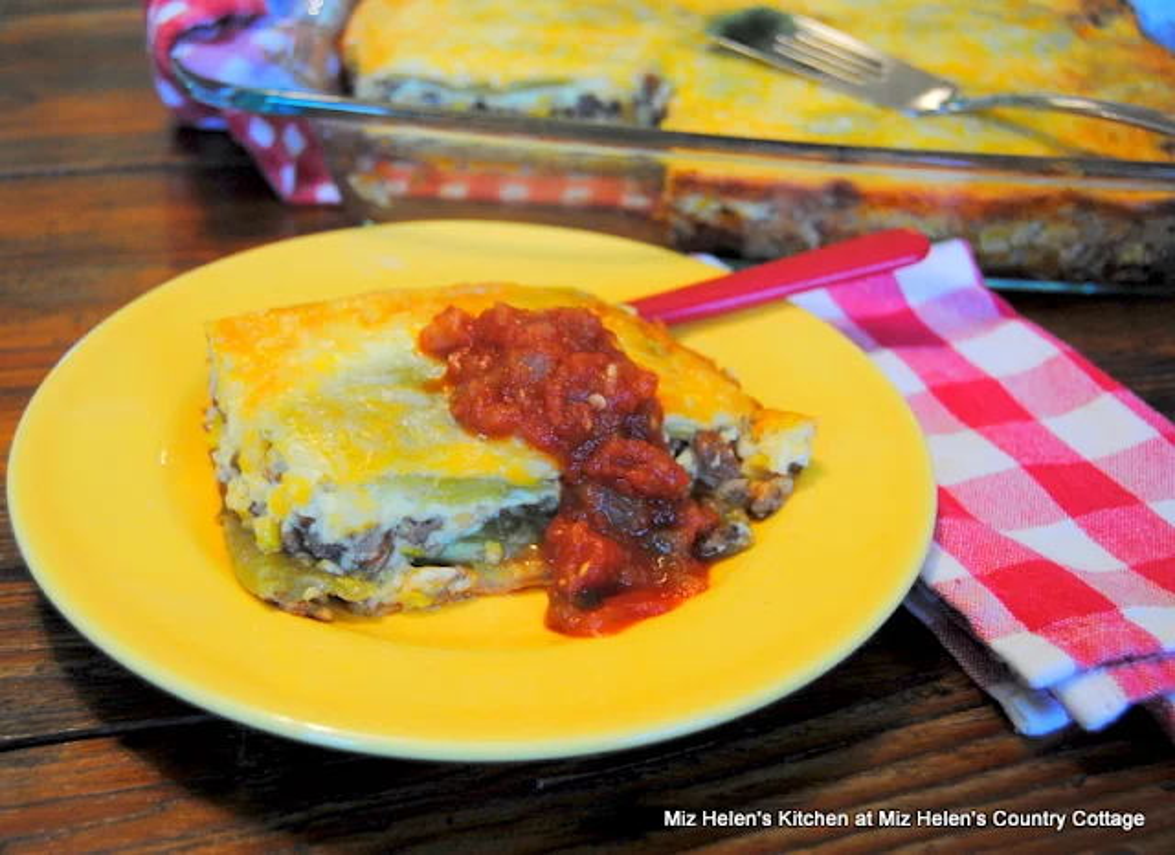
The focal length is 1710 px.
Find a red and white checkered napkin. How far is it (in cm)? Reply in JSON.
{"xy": [1030, 498], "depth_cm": 39.7}
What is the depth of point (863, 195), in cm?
50.3
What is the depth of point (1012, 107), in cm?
52.3
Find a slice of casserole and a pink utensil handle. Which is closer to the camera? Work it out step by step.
Slice of casserole: at (423, 477), depth ≈ 35.7 cm
Pink utensil handle: at (788, 277), depth ≈ 43.4 cm
Depths: 35.7 < 43.4
Answer: slice of casserole
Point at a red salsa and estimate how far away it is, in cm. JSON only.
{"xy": [593, 454], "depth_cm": 36.9}
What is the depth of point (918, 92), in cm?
53.9
